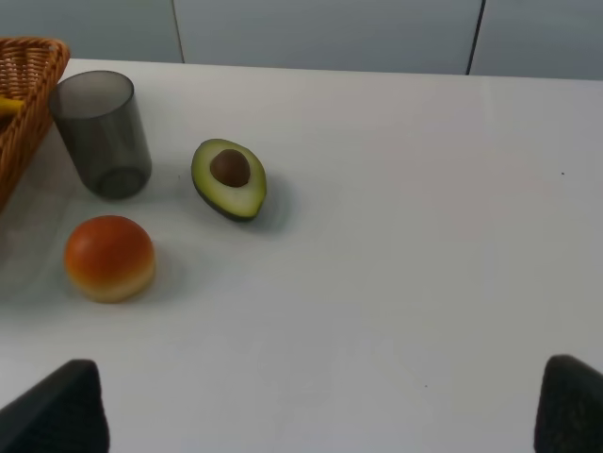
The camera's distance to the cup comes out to 36 centimeters.
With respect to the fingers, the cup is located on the left.
